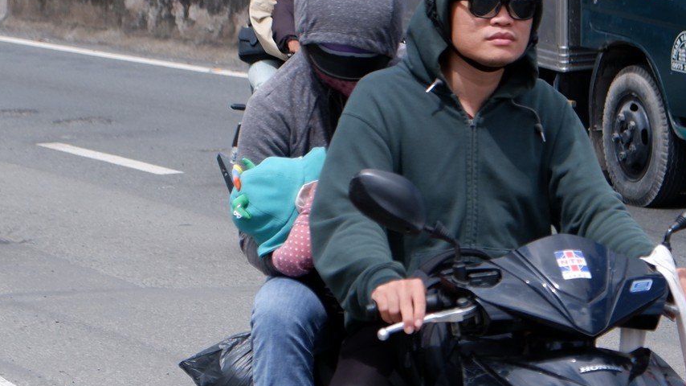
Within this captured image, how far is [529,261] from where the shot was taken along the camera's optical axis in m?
3.04

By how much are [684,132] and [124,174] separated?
391 cm

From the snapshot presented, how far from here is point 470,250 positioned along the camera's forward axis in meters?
3.16

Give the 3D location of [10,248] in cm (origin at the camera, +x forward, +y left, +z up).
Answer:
(976, 178, -30)

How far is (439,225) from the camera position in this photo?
3274mm

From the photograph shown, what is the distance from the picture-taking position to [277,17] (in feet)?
29.4

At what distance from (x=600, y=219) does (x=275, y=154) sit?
0.84 m

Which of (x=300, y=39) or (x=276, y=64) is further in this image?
(x=276, y=64)

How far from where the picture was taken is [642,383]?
9.85ft

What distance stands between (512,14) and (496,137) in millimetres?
260

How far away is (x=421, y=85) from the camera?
352 cm

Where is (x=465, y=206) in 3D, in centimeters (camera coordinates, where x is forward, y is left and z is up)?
(349, -24, -3)

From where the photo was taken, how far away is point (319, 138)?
405 cm

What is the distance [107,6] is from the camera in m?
23.0

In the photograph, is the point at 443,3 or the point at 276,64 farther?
the point at 276,64

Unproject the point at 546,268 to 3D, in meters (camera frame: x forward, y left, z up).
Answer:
(3.01, -0.34, -0.13)

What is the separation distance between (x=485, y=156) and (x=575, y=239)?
0.46m

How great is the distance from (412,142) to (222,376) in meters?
0.67

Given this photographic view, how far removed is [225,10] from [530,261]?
17843 millimetres

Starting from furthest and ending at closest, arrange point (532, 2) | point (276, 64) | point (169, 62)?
point (169, 62) > point (276, 64) > point (532, 2)

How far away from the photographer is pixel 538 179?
3.59 m

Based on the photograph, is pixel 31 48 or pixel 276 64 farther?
pixel 31 48

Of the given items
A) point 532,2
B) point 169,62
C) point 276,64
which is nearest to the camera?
point 532,2
